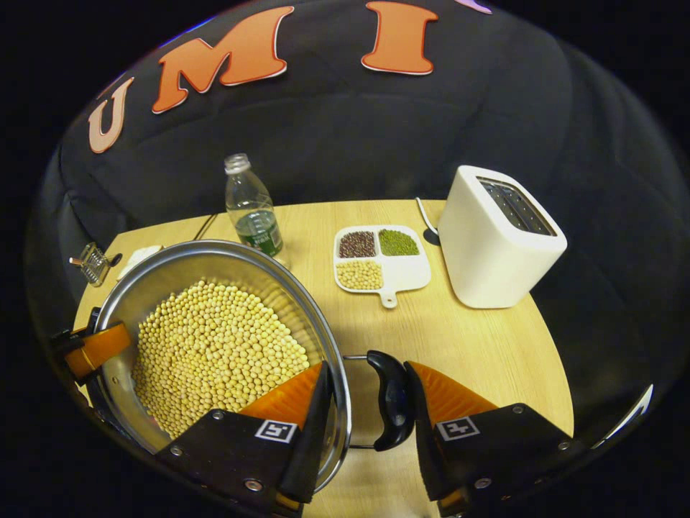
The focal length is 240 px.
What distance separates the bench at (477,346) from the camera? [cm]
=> 25 cm.
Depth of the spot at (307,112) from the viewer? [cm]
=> 40 cm.
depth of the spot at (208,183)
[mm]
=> 512 mm.
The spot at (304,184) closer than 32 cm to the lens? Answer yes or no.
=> No.
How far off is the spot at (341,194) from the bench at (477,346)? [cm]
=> 50 cm.
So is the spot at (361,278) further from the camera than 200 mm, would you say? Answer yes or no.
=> Yes.
